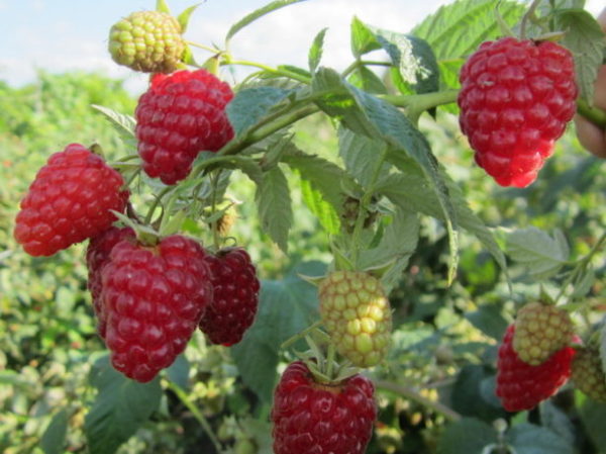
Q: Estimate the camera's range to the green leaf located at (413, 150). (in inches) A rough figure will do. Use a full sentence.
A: The green leaf located at (413, 150) sits 9 inches from the camera.
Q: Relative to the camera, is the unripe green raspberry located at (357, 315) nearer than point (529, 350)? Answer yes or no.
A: Yes.
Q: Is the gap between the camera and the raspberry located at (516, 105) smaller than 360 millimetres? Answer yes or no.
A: Yes.
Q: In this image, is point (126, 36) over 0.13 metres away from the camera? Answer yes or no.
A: Yes.
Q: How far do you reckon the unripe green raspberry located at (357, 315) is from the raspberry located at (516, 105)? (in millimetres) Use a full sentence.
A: The Euclidean distance from the unripe green raspberry located at (357, 315) to the raspberry located at (516, 105) measures 57 millimetres.
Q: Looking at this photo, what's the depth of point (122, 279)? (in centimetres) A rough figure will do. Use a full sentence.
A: From where the picture was taken, point (122, 279) is about 23 centimetres away.
